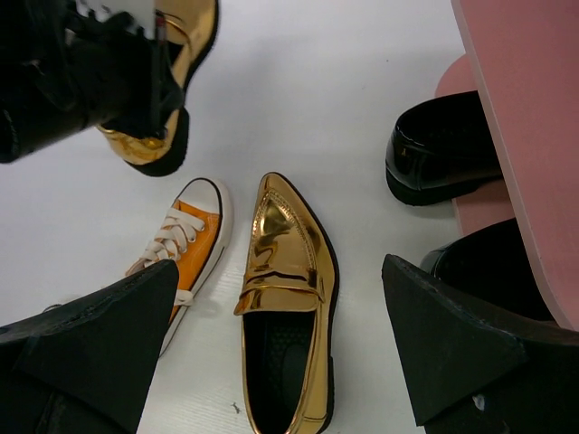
Suppose a caption reads 'the shiny gold loafer located at (288, 297) appears on the right side of the glossy black shoe located at (441, 155)'. Is the caption in error?
yes

Dragging the mouse pointer from the glossy black shoe located at (441, 155) to the sneaker located at (194, 235) in this image, which way would it move, right or left?
left

Which is nearer to bumping into the bottom border of the picture: the sneaker located at (194, 235) or the glossy black shoe located at (441, 155)?
the sneaker

Is it wrong to say that the shiny gold loafer located at (288, 297) sits right of the sneaker located at (194, 235) from the camera's point of view?
no

